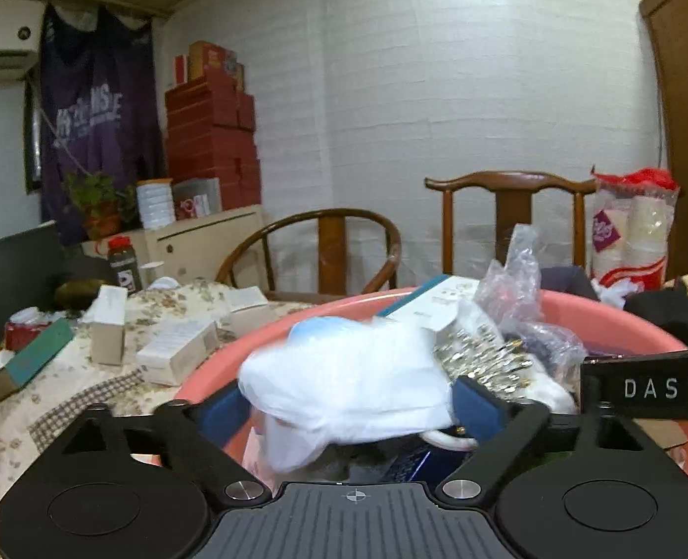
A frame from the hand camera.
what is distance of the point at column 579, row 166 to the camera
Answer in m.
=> 1.131
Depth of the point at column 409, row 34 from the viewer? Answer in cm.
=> 118.6
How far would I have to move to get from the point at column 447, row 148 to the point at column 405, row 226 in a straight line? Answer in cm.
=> 34.5
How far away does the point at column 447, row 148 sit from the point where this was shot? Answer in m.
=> 1.272
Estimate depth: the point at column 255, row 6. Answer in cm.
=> 136.4
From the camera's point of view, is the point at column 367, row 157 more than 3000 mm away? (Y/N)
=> N.
